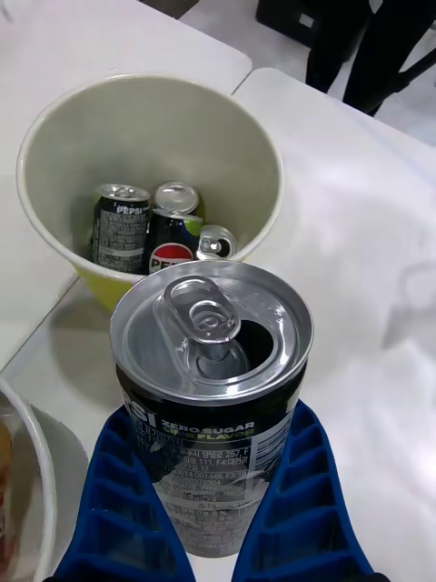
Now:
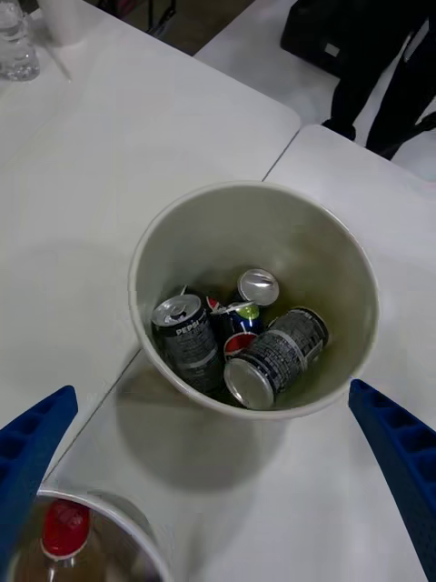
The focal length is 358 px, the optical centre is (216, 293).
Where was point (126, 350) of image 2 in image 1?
[63, 279]
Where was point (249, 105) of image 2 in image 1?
[199, 48]
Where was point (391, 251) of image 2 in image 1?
[339, 185]
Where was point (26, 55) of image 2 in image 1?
out of view
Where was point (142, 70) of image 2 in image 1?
[88, 13]
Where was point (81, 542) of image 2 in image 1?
out of view
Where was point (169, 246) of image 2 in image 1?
[78, 143]
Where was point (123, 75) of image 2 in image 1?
[67, 17]
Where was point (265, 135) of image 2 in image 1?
[214, 76]
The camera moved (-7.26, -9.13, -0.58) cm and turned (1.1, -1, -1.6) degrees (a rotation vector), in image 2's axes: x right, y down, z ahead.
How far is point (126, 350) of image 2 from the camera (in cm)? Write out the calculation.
In image 1: (63, 279)
Lens distortion: small
Corrected for the turn = (63, 279) rotated by (-1.1, 1, 1.6) degrees = (71, 282)
Disparity in y = 282 - 350 = -68 px
Pixels from centre = 282 - 293 = -11 px
Depth = (focal length × move down - pixels from centre × move ahead) / disparity = (358 × (-9.13) - (-11) × (-0.58)) / (-68) = (-3268.54 - 6.38) / (-68) = -3274.92 / (-68) = 48.2 cm
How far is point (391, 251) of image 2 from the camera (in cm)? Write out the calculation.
In image 1: (339, 185)
Lens distortion: small
Corrected for the turn = (339, 185) rotated by (-1.1, 1, 1.6) degrees = (348, 195)
Disparity in y = 195 - 251 = -56 px
Pixels from centre = 195 - 293 = -98 px
Depth = (focal length × move down - pixels from centre × move ahead) / disparity = (358 × (-9.13) - (-98) × (-0.58)) / (-56) = (-3268.54 - 56.84) / (-56) = -3325.38 / (-56) = 59.4 cm
